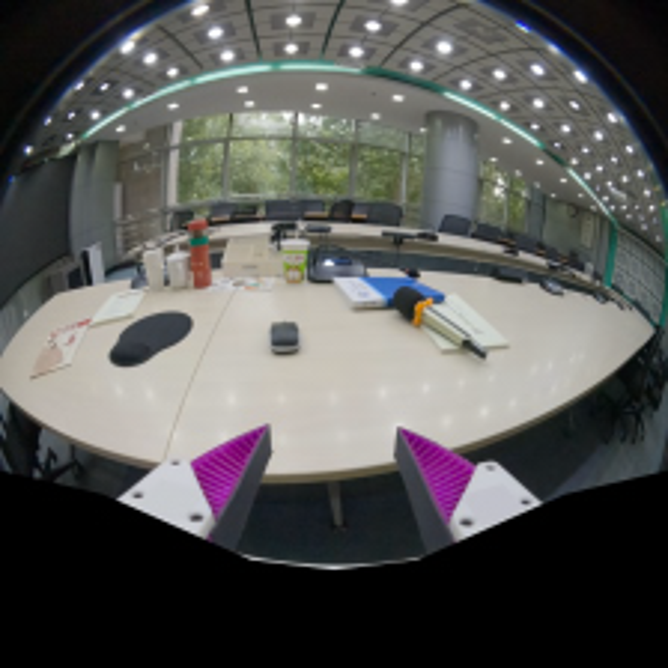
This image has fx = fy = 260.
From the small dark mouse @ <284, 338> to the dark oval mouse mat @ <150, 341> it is 0.31m.
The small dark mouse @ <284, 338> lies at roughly 0.48m from the camera.
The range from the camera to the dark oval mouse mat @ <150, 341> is 0.46m.
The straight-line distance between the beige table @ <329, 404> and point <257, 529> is 0.85m.
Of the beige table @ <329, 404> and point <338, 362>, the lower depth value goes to the beige table @ <329, 404>.
